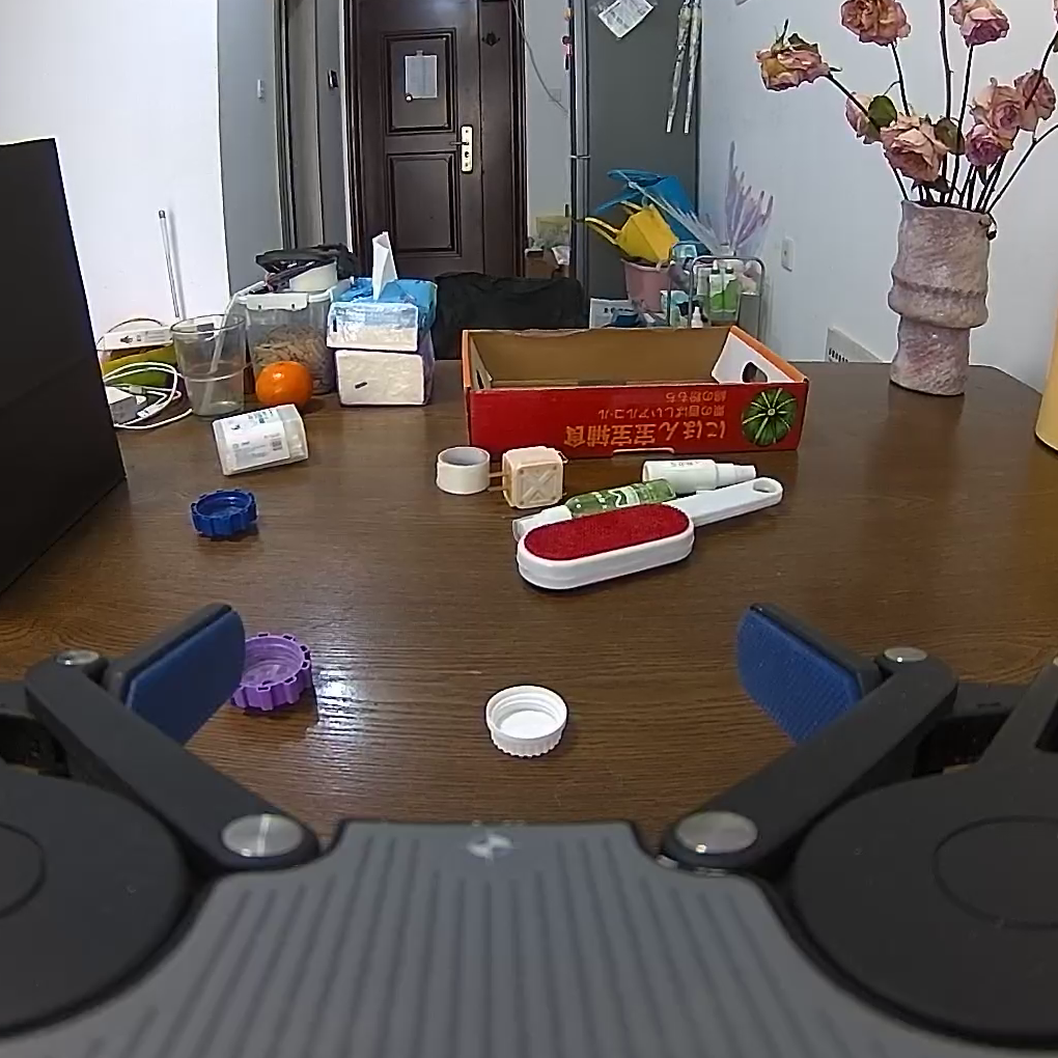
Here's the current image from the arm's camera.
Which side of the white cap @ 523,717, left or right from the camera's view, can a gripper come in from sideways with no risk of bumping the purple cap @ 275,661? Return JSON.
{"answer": "right"}
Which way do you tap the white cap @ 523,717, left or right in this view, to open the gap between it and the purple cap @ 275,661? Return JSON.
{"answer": "right"}
